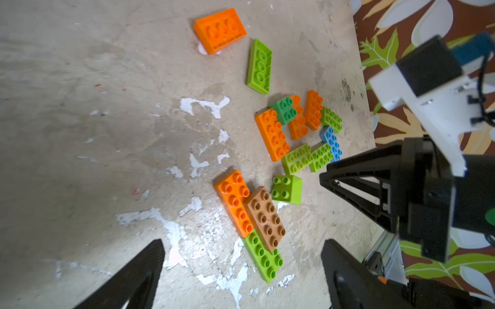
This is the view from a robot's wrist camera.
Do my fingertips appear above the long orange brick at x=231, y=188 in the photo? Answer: No.
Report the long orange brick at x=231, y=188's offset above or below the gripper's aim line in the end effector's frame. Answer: The gripper should go 2.6 cm down.
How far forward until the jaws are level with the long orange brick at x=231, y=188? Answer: About 8.3 cm, forward only.
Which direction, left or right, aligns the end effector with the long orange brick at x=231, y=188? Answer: It's left for the long orange brick at x=231, y=188.
